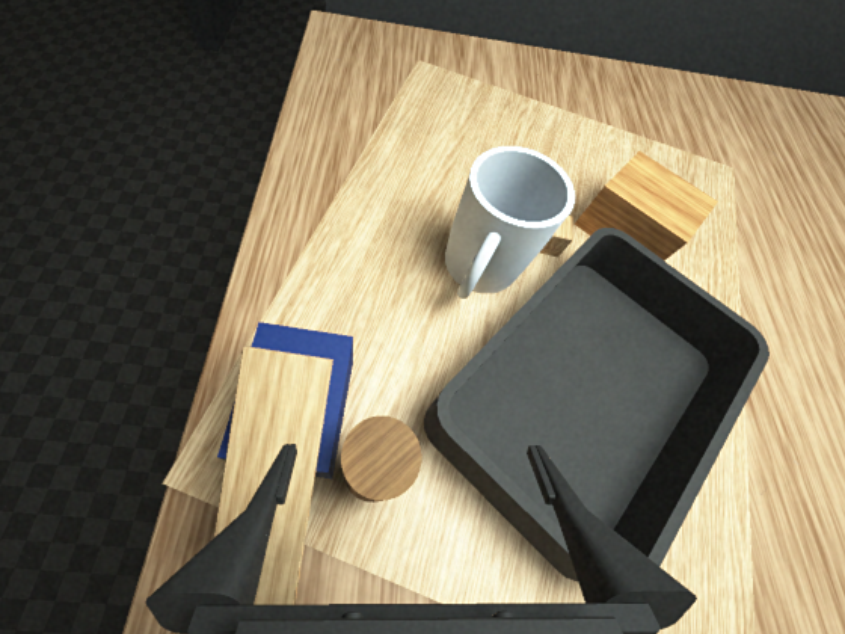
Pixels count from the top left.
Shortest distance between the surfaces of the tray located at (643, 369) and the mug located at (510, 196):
0.020 m
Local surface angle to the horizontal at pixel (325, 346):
0°
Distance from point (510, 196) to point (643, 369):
0.185 m
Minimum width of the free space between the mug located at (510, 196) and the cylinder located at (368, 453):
0.116 m
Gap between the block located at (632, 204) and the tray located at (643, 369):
0.029 m
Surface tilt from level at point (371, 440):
0°
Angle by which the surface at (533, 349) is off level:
0°
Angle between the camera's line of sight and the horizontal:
62°
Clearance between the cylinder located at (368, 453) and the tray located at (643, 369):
0.025 m
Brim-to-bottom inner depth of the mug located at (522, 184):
0.088 m
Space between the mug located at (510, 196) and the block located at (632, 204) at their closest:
0.078 m
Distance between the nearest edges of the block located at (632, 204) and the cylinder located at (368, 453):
0.289 m
